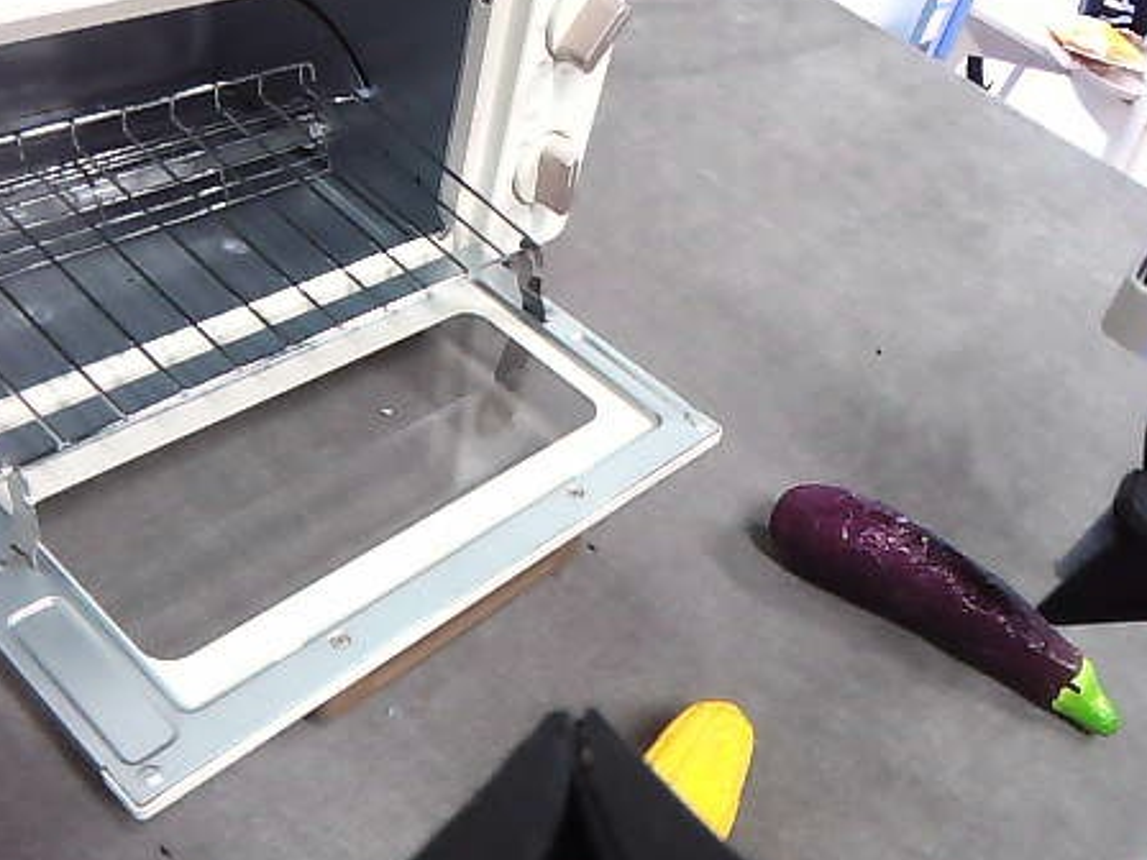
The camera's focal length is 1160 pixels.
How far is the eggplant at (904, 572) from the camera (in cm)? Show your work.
True size ≈ 15.4 cm
Opposite edges: (776, 503), (1098, 678)
Size in pixels = √((1098 − 776)² + (678 − 503)²) = 366 px
Depth = focal length × true size / size in pixels = 1160 × 15.4 / 366 = 48.8 cm
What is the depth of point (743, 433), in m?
0.591
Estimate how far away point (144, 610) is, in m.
0.445
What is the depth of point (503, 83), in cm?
50.3
